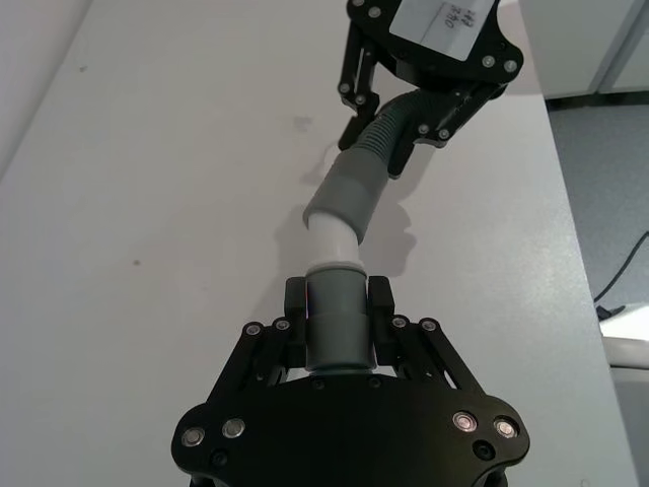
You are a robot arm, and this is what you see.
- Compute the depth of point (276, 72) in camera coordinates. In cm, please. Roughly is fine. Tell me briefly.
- Relative to the camera, point (276, 72) sits at a depth of 43 centimeters.
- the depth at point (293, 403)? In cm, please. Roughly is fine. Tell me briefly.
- The z-distance from the camera to point (293, 403) is 11 centimeters.
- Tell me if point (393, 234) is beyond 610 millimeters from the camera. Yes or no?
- no
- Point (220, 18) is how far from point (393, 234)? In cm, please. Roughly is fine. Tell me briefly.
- The straight-line distance between point (393, 234) and point (220, 18) is 38 centimeters.
